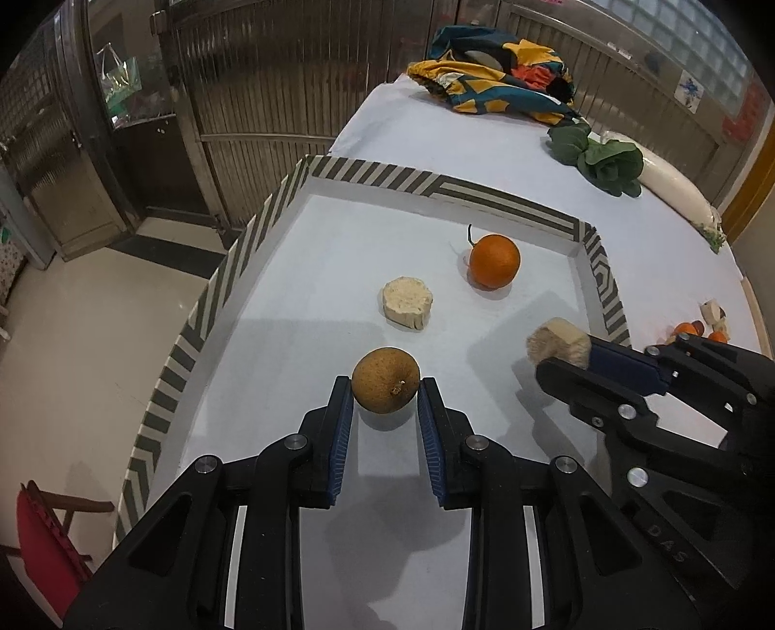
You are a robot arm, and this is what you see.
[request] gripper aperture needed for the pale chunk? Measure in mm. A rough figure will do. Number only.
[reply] 28
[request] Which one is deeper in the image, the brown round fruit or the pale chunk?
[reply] pale chunk
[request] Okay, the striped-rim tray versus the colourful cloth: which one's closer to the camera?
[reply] striped-rim tray
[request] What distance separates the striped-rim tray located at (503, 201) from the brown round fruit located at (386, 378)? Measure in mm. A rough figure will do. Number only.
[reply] 155
